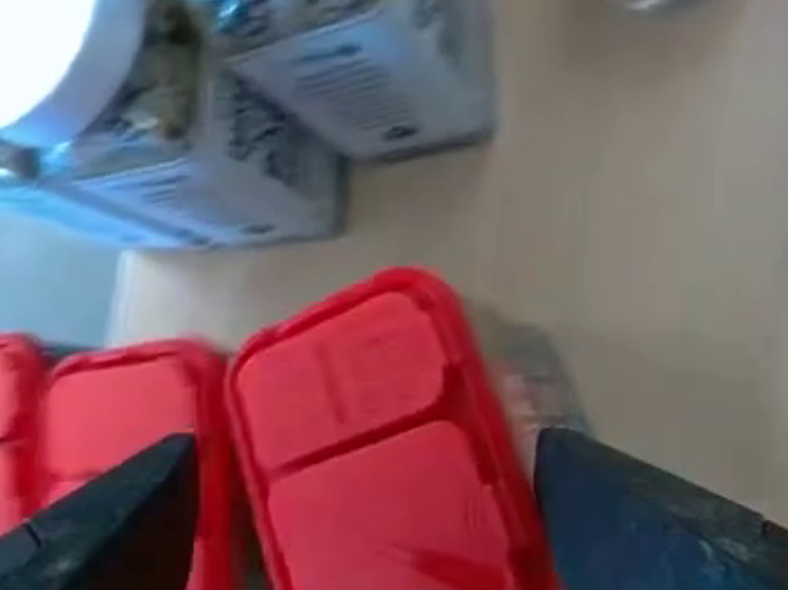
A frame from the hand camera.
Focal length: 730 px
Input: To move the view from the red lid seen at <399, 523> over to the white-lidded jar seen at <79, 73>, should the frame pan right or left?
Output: left
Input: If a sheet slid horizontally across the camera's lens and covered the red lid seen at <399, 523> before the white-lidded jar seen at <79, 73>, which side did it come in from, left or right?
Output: right
